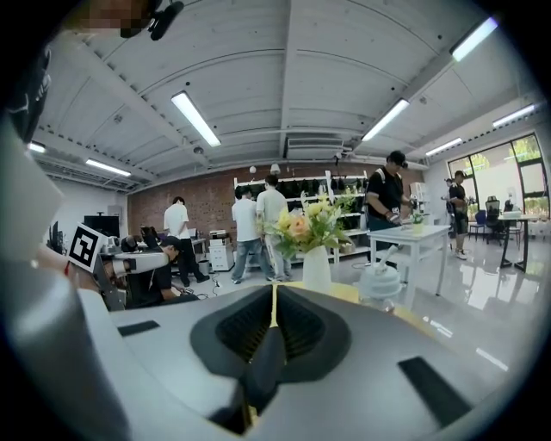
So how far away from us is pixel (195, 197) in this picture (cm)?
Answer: about 327.6 cm
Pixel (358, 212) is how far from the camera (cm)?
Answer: about 273.7 cm
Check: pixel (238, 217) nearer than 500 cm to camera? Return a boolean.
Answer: true
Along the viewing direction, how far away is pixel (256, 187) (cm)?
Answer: about 266.6 cm
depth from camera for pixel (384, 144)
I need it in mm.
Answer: about 2821 mm
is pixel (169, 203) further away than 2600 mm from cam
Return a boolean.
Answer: true
